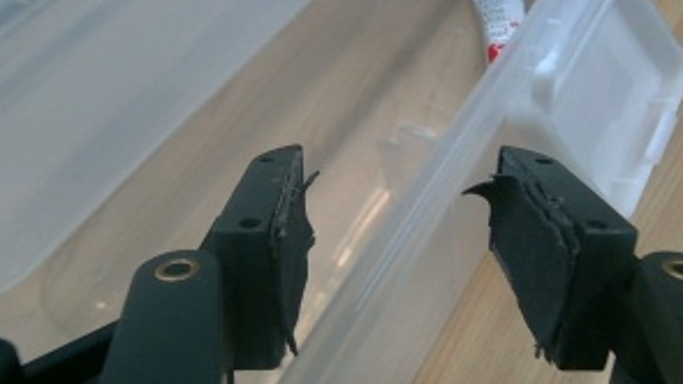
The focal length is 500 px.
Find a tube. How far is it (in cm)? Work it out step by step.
Location: (496, 5)
Opposite edges: (477, 14), (524, 2)
Size in pixels = √((524 - 477)² + (14 - 2)²) = 49 px
Real size ≈ 2.4 cm
Depth = focal length × real size / size in pixels = 500 × 2.4 / 49 = 24.5 cm
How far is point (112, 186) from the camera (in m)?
0.26
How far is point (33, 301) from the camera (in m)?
0.23
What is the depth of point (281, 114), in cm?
26.4
